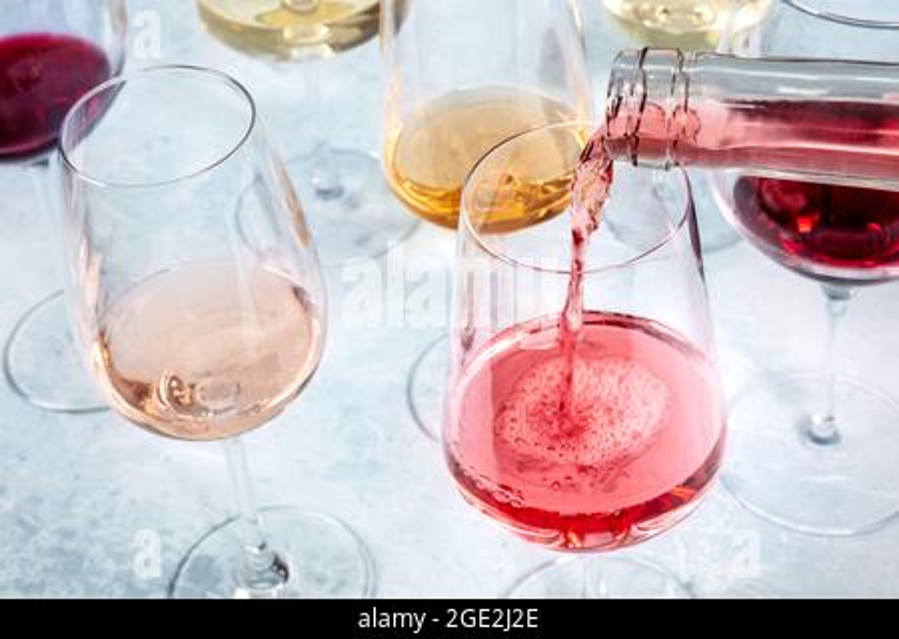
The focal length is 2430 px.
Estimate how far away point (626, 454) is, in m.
0.772
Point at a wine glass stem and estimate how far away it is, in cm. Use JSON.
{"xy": [830, 400], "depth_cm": 93.1}
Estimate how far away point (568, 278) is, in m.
0.731
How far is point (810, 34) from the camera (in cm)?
82.8
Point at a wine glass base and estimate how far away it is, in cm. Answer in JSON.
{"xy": [296, 546], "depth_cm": 91.0}
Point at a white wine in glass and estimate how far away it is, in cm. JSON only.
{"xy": [464, 142], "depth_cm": 91.9}
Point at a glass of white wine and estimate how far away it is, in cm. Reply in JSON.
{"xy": [200, 302], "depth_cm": 82.4}
